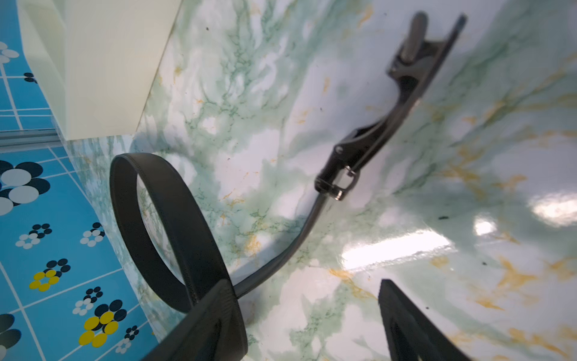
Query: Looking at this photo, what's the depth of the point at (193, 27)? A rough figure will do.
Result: Approx. 18 centimeters
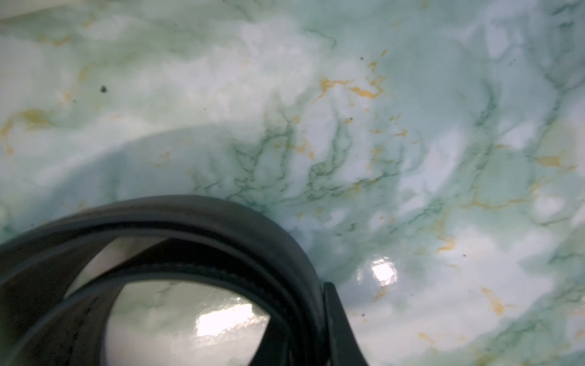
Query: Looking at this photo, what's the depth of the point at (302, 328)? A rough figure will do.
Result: Approx. 7 centimeters
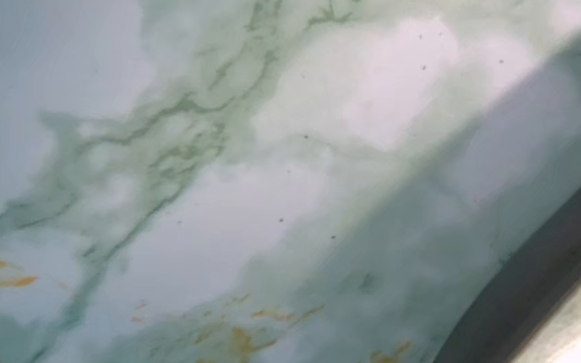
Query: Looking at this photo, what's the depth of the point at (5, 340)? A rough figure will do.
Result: Approx. 11 centimeters
